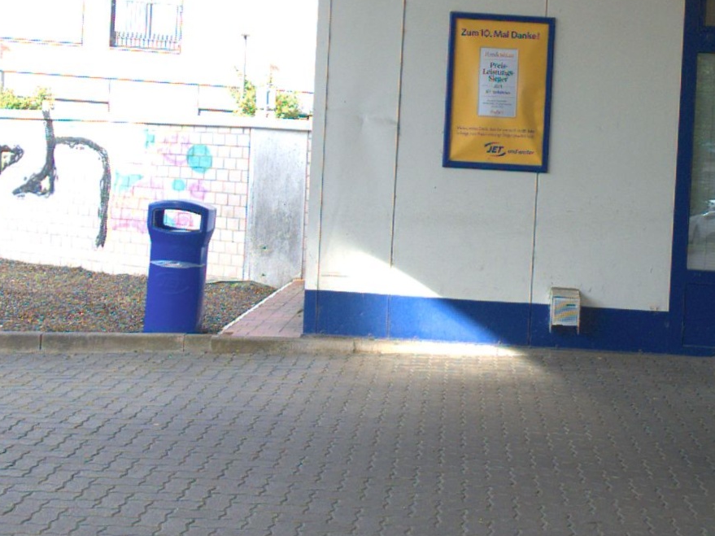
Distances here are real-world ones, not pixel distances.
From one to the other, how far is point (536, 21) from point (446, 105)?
0.84 metres

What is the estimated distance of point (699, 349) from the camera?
917 centimetres

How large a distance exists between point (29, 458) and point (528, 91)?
4.28 m

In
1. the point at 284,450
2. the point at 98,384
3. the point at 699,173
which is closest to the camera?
the point at 284,450

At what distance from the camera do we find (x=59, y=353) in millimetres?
9383

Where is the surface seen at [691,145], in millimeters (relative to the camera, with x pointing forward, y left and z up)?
(9124, -2362, 823)

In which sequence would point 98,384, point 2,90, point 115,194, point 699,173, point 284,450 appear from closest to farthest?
point 284,450, point 98,384, point 699,173, point 115,194, point 2,90

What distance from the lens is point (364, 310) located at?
9.32 meters

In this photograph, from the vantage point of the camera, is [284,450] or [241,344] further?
[241,344]

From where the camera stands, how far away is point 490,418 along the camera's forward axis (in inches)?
288

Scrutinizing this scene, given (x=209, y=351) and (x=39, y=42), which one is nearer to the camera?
(x=209, y=351)

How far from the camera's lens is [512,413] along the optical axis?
7418 mm

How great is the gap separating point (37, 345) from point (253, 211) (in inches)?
197

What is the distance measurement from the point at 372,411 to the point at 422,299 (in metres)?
2.01

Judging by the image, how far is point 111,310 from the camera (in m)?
10.7

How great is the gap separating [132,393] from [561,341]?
3049mm

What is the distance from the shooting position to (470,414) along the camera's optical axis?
7368 mm

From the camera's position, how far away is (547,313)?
9268 mm

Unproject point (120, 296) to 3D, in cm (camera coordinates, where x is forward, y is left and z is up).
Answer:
(1236, 218, -24)

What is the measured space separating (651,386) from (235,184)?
7183mm

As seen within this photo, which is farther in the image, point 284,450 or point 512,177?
point 512,177

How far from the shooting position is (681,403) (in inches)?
301

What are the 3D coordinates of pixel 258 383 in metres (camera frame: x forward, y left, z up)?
(8.25, 0.61, -0.68)
